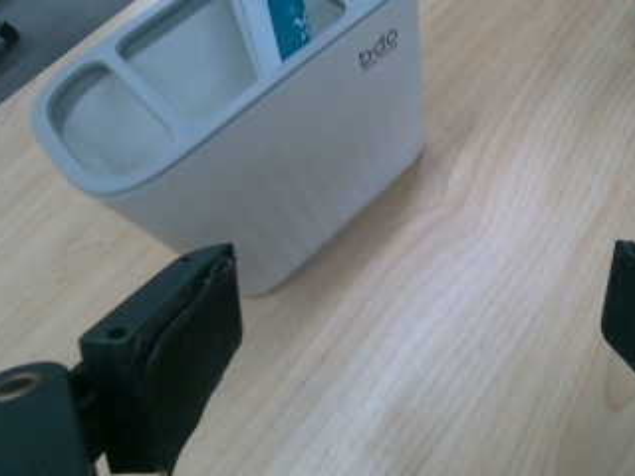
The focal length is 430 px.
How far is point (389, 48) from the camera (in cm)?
17.2
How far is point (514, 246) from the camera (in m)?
0.223
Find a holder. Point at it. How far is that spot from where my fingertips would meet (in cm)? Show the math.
Where the fingertips would meet: pixel (414, 266), depth ≈ 11.4 cm
Holder: pixel (254, 127), depth ≈ 14.7 cm
Ahead = object depth - fingertip depth = 14.7 - 11.4 = 3.3 cm
Right of the fingertips ≈ -5.1 cm
Down from the fingertips ≈ -4.5 cm
Straight-line distance = sqrt(ahead^2 + right^2 + down^2) = sqrt(3.3^2 + (-5.1)^2 + (-4.5)^2) = 7.6 cm
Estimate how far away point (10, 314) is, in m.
0.252
